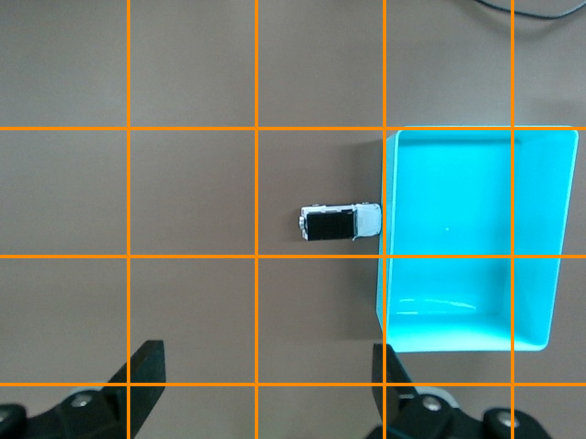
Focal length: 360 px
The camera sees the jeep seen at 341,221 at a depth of 0.533 m.
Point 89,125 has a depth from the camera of 0.548 m.
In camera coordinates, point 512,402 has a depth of 0.645 m.
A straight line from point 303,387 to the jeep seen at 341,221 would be 0.322 m long.
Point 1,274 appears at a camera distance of 0.593 m.
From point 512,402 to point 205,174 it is 0.684 m.
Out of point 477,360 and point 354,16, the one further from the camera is point 477,360.
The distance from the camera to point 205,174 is 0.564 m.
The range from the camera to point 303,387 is 0.637 m.
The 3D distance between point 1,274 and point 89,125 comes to 0.300 m.
